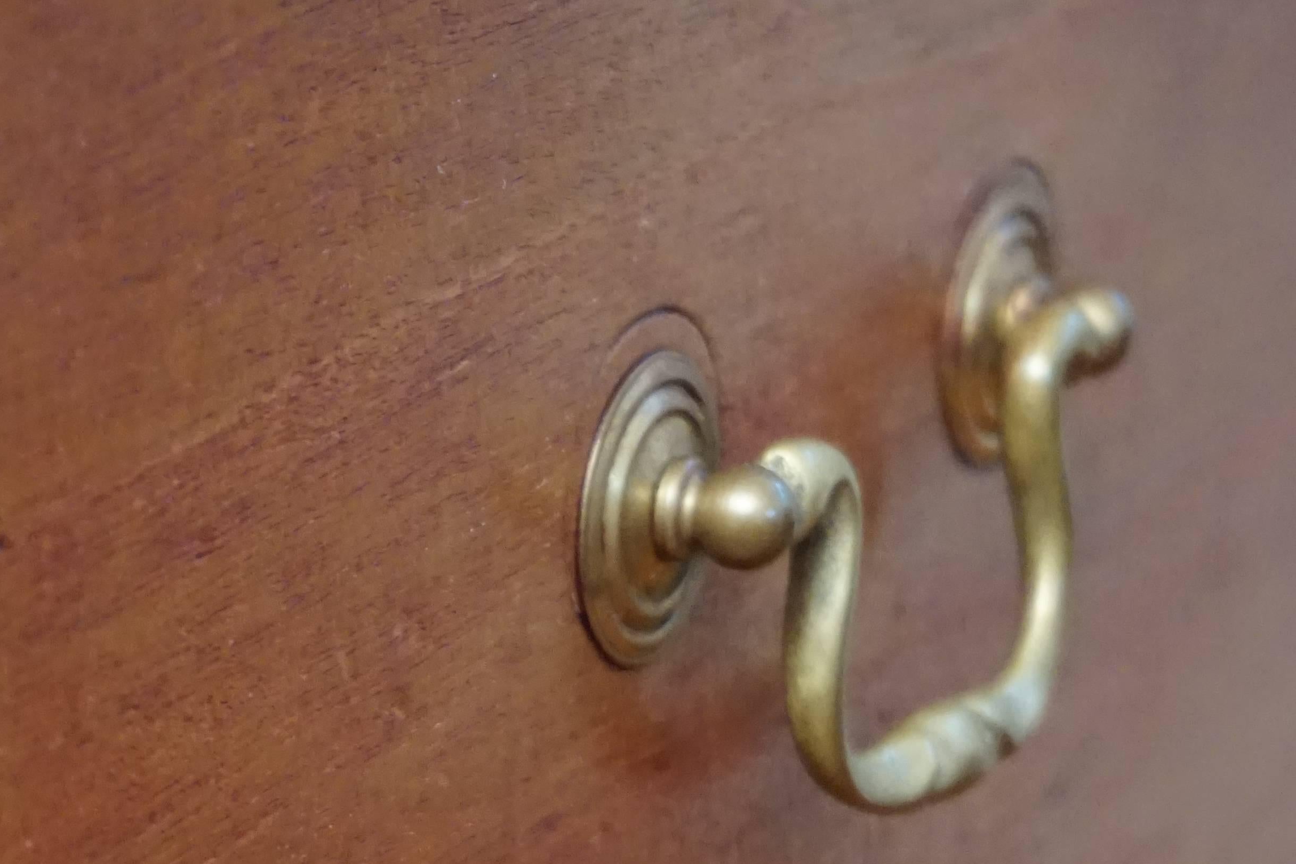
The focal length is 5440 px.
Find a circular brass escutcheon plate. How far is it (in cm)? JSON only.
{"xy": [628, 493], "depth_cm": 45.8}
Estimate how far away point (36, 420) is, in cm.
39.0
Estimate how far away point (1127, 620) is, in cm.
56.3
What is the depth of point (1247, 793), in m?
0.603
